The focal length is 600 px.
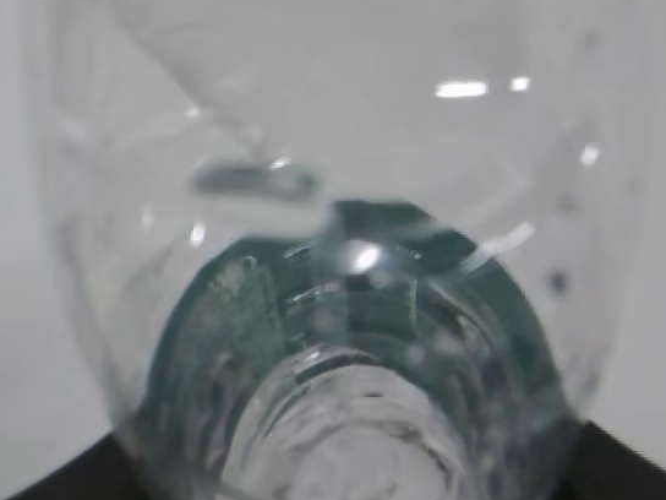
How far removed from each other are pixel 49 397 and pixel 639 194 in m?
0.379

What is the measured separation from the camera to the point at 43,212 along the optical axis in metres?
0.426

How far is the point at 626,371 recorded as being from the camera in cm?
42.9

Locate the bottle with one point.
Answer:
(350, 335)

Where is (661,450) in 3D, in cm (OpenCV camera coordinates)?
(23.9, 14.6, 43.6)

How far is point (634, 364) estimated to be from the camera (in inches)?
16.67

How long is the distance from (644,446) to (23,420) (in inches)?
16.34

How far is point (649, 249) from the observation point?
0.388 meters

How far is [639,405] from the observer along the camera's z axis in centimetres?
43.3

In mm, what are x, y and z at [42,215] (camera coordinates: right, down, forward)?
(-202, -24, 427)

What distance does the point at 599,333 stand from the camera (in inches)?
16.35

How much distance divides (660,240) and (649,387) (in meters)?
0.113

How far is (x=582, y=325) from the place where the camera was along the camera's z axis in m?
0.415

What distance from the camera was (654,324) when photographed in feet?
1.326
